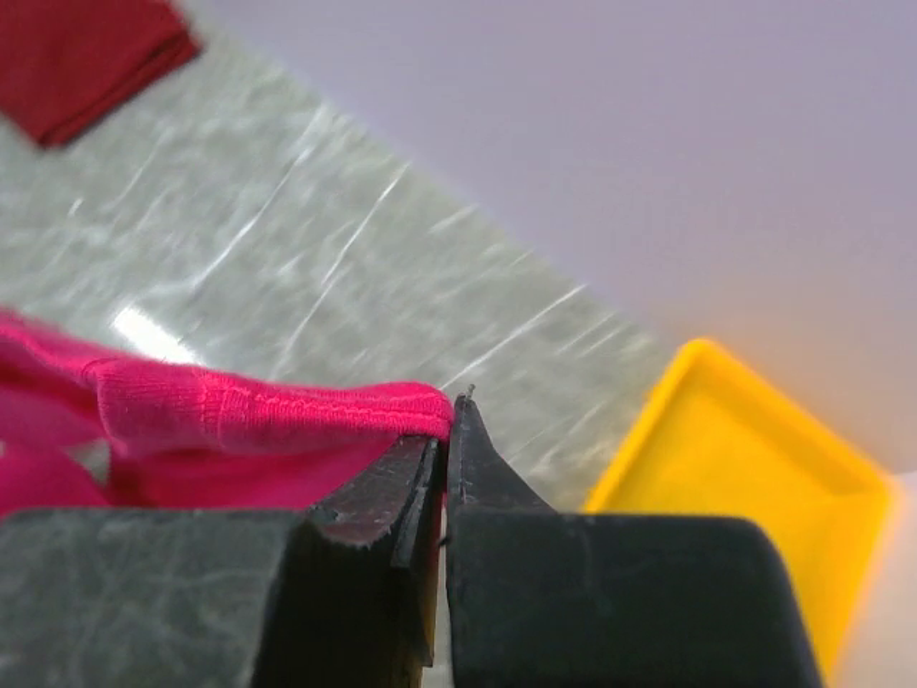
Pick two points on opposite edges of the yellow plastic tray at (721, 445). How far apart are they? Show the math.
Actual size: about 24.6 cm
Opposite edges: (639, 419), (866, 576)
Size in pixels = sqrt((866 - 639)^2 + (576 - 419)^2) = 276 px
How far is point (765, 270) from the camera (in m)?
0.471
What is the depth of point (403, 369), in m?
0.558
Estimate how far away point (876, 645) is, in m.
0.455
